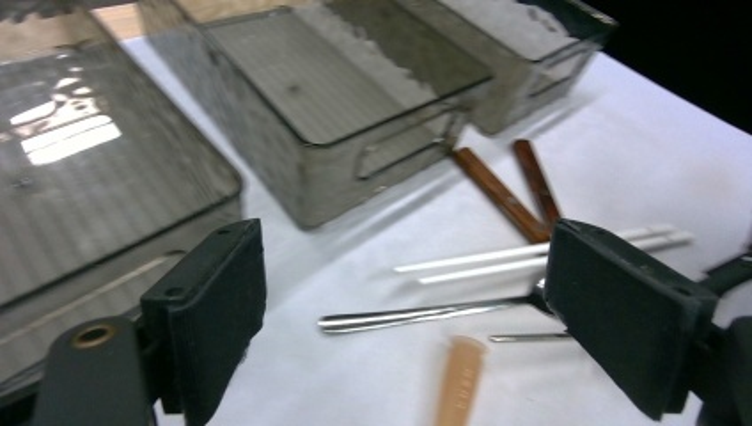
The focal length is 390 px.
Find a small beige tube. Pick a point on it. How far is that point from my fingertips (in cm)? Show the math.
Where the fingertips would meet: at (408, 238), depth ≈ 11.4 cm
Small beige tube: at (469, 350), depth ≈ 20.6 cm
Forward = object depth - fingertip depth = 20.6 - 11.4 = 9.2 cm
Right of the fingertips ≈ 4.0 cm
Down from the fingertips ≈ 6.6 cm
Total distance = √(forward² + right² + down²) = √(9.2² + 4.0² + 6.6²) = 12.0 cm
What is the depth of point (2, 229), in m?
0.209
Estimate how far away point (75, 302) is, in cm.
13.9
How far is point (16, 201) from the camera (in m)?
0.220
